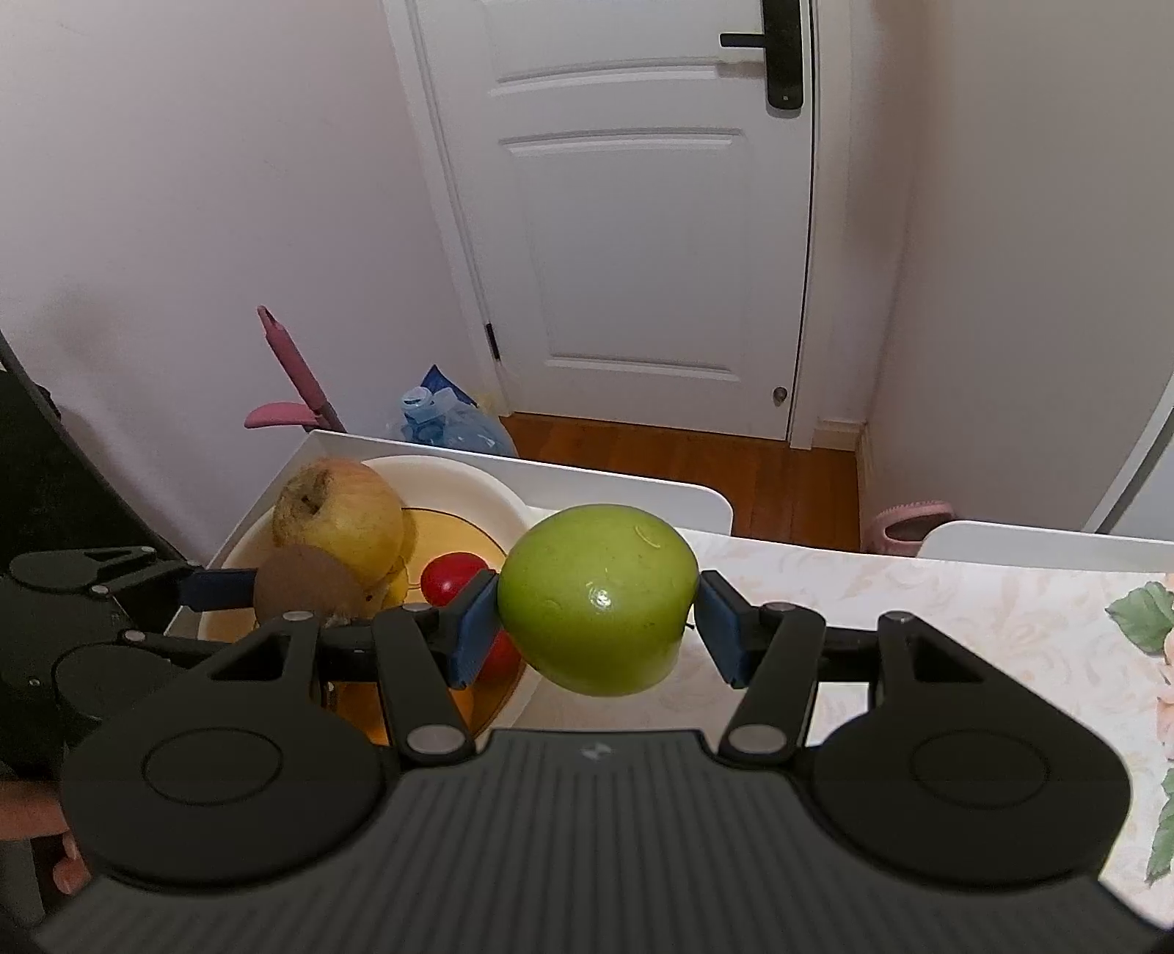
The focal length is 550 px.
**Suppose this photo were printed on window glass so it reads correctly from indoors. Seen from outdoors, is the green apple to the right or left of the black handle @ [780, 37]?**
right

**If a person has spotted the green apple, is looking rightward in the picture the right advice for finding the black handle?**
yes

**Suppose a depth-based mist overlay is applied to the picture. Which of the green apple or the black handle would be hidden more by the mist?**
the black handle

